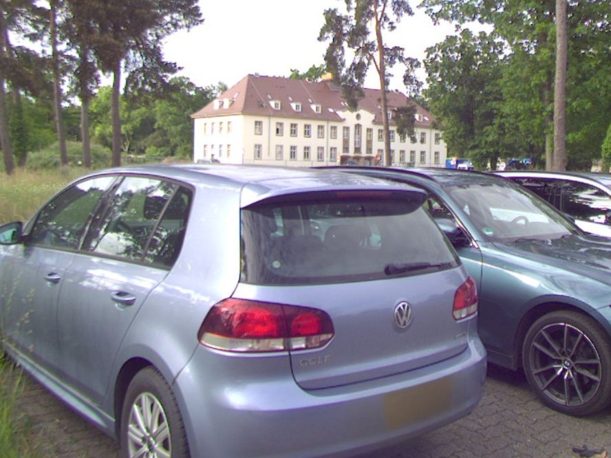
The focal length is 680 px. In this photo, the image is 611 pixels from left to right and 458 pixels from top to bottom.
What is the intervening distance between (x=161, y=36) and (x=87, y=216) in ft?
163

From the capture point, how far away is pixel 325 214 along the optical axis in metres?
3.01

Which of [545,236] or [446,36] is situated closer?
[545,236]

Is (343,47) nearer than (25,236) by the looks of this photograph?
No

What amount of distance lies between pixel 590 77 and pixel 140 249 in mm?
53750

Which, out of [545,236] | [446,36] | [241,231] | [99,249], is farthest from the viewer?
[446,36]

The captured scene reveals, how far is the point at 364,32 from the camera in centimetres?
6065

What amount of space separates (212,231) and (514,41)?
50.0 m

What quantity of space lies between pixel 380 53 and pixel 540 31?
14.7 meters

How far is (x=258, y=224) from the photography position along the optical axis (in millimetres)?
2875

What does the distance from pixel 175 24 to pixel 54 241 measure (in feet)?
156

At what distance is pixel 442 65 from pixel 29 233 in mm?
74579

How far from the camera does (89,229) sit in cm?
384

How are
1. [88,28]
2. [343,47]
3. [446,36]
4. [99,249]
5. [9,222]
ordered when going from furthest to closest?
[446,36] > [343,47] > [88,28] > [9,222] > [99,249]

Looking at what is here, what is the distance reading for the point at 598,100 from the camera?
5213 cm

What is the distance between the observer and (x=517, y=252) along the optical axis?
4.64 meters

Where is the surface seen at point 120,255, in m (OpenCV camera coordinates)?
(-0.91, 0.12, 3.48)

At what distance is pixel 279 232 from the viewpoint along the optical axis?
305 cm

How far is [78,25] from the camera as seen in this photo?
777 centimetres

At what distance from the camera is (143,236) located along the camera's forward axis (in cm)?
341

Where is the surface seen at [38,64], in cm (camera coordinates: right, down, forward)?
(-285, -170, 739)

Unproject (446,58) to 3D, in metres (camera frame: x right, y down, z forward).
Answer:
(15.92, -18.48, 75.17)

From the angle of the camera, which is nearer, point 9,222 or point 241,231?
point 241,231
